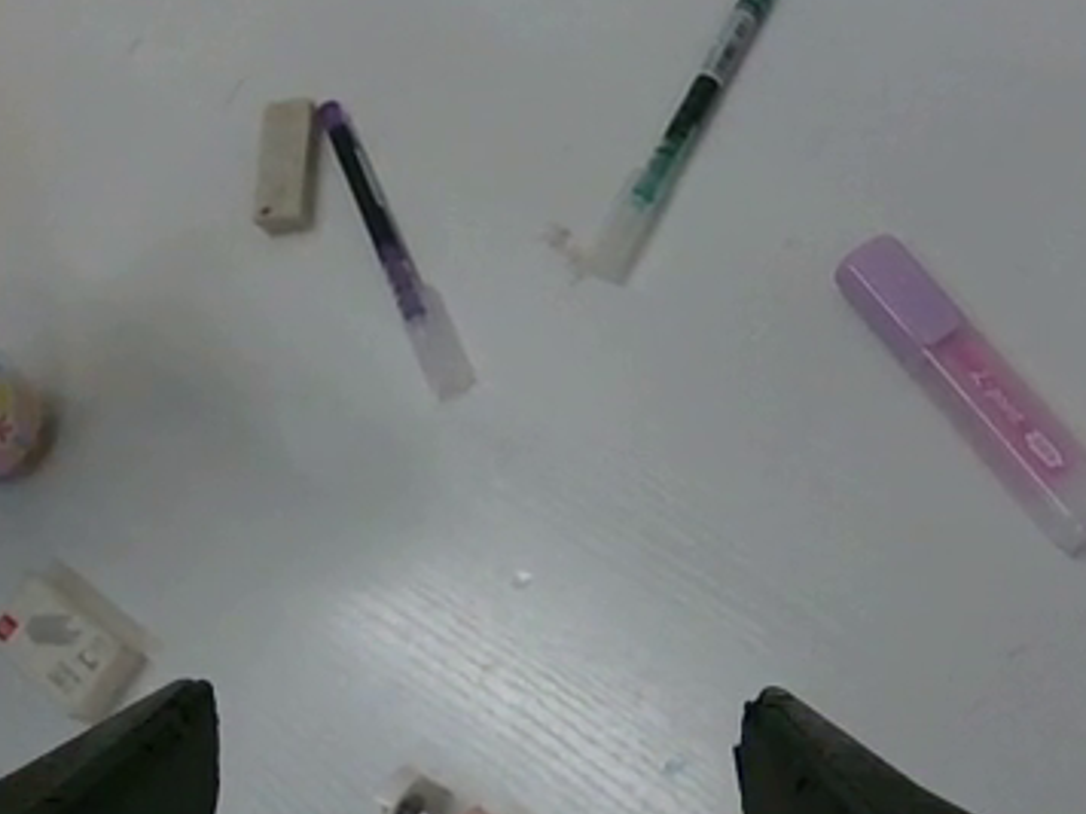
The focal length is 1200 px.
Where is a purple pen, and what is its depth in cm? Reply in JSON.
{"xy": [892, 291], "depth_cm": 37.5}
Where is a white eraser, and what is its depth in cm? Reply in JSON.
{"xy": [71, 650], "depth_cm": 42.0}
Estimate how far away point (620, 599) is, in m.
0.385
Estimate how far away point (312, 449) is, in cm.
43.4
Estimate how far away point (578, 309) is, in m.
0.421
